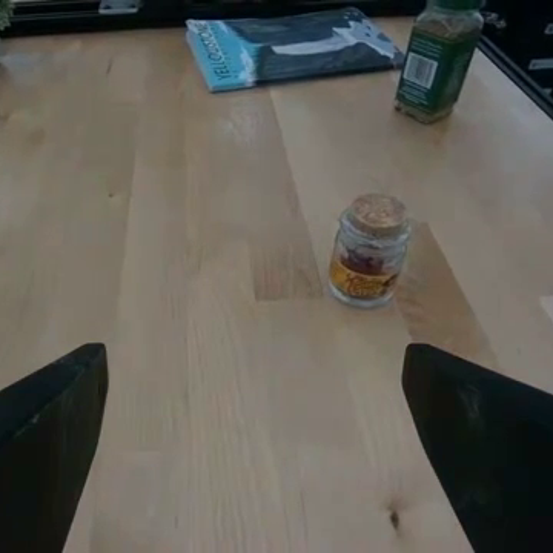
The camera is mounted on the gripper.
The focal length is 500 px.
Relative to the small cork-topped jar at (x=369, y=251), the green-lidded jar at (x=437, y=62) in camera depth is farther.
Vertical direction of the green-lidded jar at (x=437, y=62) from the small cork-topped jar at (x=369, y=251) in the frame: up
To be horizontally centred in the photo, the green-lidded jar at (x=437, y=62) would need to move left.
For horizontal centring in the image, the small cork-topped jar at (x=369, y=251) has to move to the left.
